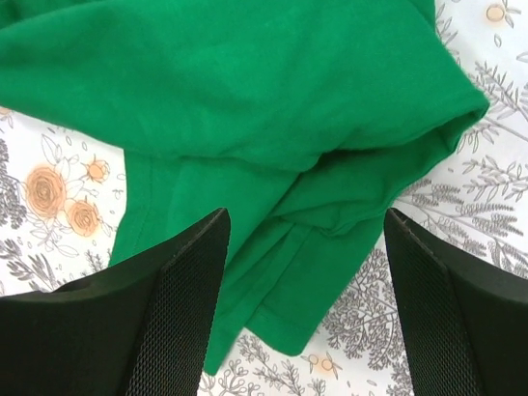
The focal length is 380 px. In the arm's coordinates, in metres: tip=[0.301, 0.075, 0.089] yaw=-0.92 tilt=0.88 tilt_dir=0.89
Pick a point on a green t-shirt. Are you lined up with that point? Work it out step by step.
Green t-shirt: at (271, 77)
Spot straight below the gripper: (333, 203)
Error right in the image ≈ -0.019 m
Error up in the image ≈ 0.058 m
Image right, in the arm's axes = (cos(yaw), sin(yaw)) = (cos(-0.92), sin(-0.92)) = (0.606, -0.796)
Image up, in the arm's axes = (-sin(yaw), cos(yaw)) = (0.796, 0.606)
Move = error right × image right + error up × image up = -0.019 × (0.606, -0.796) + 0.058 × (0.796, 0.606) = (0.035, 0.050) m
Goal = tip + move = (0.301, 0.075) + (0.035, 0.050) = (0.336, 0.125) m
Length of the move = √(0.035² + 0.050²) = 0.061 m
Lined up (within 0.02 m)? 0.061 ≥ 0.02, so no
